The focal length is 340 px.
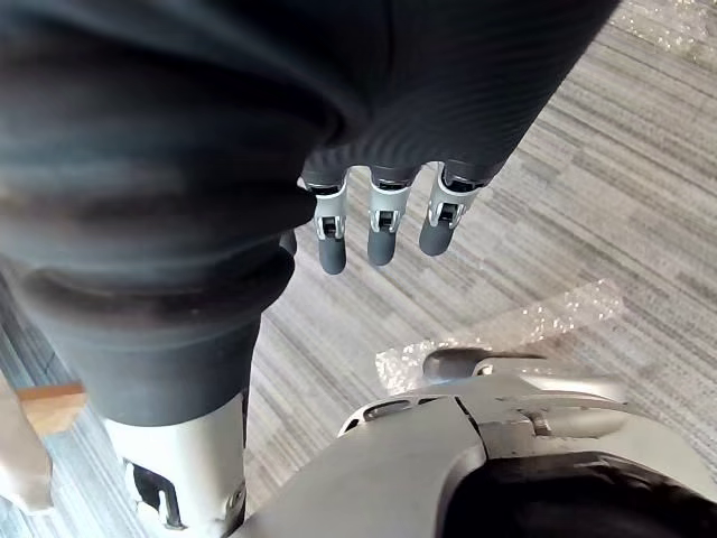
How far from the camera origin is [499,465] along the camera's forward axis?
0.396 feet

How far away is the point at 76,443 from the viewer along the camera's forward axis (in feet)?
2.780

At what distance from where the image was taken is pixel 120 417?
2.72 inches

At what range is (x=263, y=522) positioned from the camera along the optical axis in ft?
0.265

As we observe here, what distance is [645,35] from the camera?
19.78 inches

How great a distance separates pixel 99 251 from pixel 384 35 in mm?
58

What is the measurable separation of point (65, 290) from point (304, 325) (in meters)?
0.610

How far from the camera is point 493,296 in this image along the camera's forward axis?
0.546 m

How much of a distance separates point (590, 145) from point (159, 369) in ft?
2.125

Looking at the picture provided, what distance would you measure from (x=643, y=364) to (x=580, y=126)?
36.5 cm

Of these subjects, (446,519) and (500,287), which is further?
(500,287)

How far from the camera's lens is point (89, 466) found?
831 mm

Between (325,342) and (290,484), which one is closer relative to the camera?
(290,484)

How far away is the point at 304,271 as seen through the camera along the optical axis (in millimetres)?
667

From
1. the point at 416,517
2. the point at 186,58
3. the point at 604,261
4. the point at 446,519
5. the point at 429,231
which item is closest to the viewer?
the point at 186,58

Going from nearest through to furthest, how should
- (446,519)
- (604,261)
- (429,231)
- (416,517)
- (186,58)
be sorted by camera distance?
(186,58) → (416,517) → (446,519) → (429,231) → (604,261)

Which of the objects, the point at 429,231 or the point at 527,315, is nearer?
the point at 429,231

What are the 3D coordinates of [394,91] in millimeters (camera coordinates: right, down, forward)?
(9, -40, 71)

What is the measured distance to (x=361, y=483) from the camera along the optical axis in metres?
0.081

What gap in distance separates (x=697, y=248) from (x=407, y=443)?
23.83 inches

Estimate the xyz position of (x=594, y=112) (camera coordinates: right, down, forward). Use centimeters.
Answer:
(37.5, -26.0, 51.8)

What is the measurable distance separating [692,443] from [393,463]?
1.994 feet

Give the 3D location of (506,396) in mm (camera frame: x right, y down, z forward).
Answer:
(79, 57, 170)
